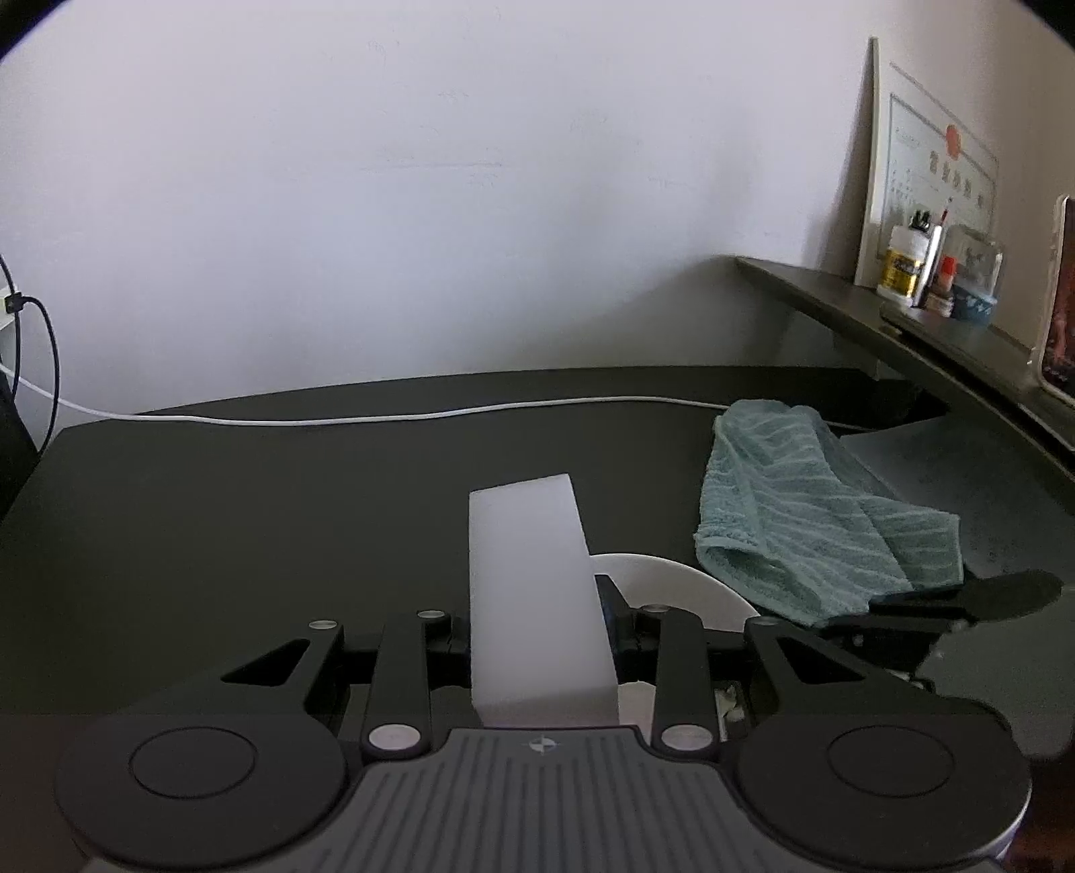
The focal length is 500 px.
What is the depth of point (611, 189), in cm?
38.7
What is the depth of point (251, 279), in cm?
33.4
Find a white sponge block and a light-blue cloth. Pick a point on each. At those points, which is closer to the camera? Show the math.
White sponge block: pixel (543, 668), depth ≈ 9.8 cm
Light-blue cloth: pixel (800, 528), depth ≈ 30.3 cm
Depths: 9.8 < 30.3
Closer: white sponge block
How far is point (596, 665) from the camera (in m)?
0.097
